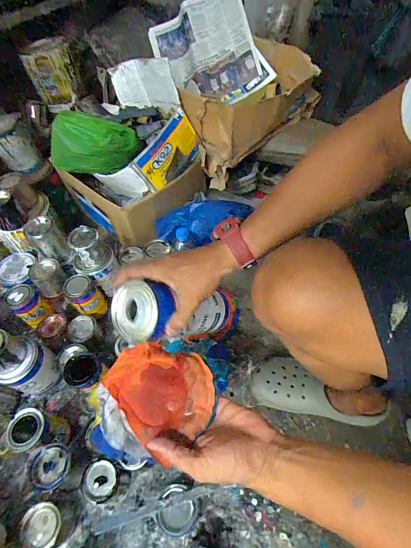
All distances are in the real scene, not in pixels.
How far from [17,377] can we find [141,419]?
16.27 inches

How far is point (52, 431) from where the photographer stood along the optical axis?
61.4cm

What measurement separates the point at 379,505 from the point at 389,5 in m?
1.009

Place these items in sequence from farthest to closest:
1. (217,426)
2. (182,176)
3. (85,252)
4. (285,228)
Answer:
1. (182,176)
2. (85,252)
3. (285,228)
4. (217,426)

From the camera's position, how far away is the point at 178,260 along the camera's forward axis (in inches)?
15.98

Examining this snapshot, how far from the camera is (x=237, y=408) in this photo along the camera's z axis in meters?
0.362

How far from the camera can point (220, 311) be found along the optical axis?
0.512 m

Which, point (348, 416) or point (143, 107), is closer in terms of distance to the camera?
point (348, 416)

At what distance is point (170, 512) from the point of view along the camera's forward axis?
512 millimetres

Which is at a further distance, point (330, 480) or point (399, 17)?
point (399, 17)

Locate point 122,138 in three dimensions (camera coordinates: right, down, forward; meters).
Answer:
(-0.209, -0.342, 0.748)

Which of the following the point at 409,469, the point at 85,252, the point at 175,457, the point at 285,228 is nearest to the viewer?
the point at 409,469

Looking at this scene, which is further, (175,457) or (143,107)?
(143,107)

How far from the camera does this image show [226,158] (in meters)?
0.818

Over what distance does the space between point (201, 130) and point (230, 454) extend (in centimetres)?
78.5

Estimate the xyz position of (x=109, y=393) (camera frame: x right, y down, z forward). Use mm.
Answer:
(-124, 155, 382)

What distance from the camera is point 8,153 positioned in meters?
0.827

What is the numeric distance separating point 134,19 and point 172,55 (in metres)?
0.170

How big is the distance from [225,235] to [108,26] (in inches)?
39.65

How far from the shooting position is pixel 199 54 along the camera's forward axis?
2.928ft

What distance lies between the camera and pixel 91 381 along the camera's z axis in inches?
24.12

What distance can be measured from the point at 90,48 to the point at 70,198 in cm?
50.7

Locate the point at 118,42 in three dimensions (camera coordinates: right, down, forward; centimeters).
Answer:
(-29.9, -80.0, 102.2)
